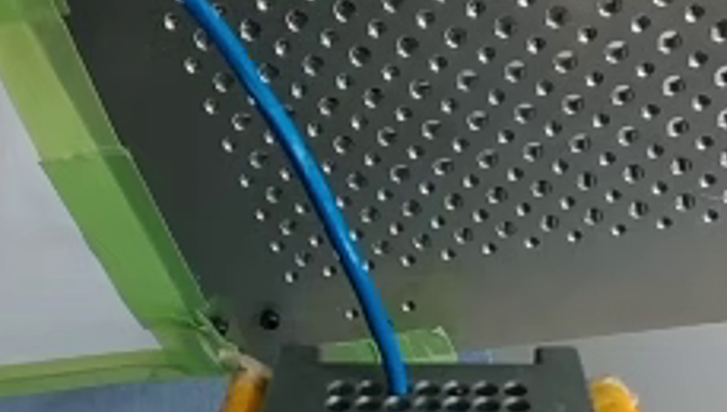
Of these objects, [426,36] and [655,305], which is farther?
[655,305]

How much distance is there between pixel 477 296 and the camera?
0.468m

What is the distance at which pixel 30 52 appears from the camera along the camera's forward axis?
41.3cm

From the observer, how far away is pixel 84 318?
51.8 cm

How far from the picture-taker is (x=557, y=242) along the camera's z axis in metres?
0.440

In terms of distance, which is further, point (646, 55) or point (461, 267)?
point (461, 267)

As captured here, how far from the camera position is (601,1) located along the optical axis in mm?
366

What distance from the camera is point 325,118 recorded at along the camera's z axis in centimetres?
41.4

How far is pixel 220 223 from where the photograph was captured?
1.507 ft

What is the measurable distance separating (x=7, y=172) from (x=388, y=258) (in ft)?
0.595

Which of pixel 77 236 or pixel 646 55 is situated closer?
pixel 646 55

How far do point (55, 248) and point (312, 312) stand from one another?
0.131 metres

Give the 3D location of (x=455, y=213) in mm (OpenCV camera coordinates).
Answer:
(42, 4, 437)

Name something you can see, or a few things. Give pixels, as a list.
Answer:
- blue cable [265, 109]

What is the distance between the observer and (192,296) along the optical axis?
493mm

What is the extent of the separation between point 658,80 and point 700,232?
0.274 ft

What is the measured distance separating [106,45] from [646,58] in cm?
22.0

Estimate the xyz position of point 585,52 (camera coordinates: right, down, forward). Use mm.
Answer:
(88, -61, 379)
